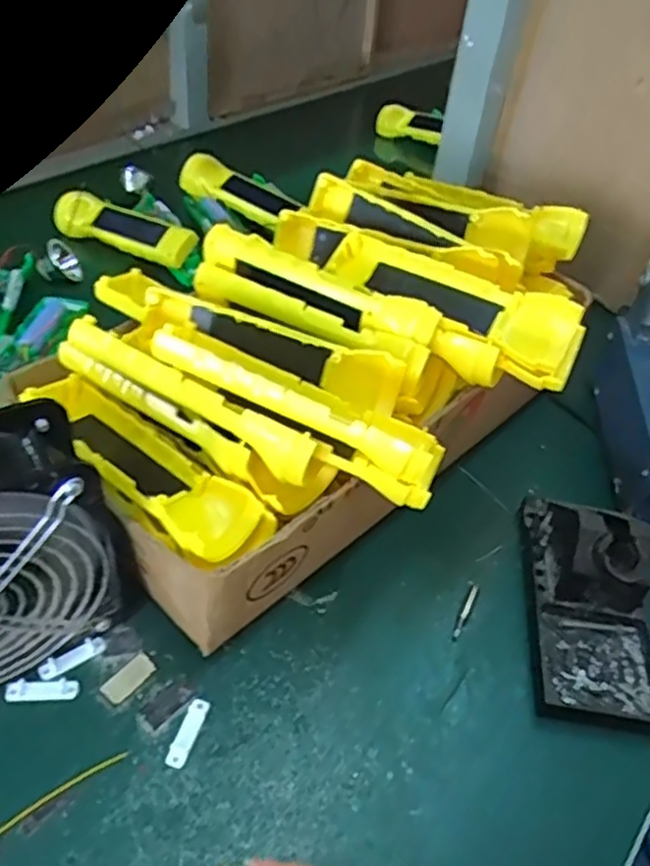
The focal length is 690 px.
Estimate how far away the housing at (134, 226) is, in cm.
72.9
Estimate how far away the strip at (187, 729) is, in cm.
37.9
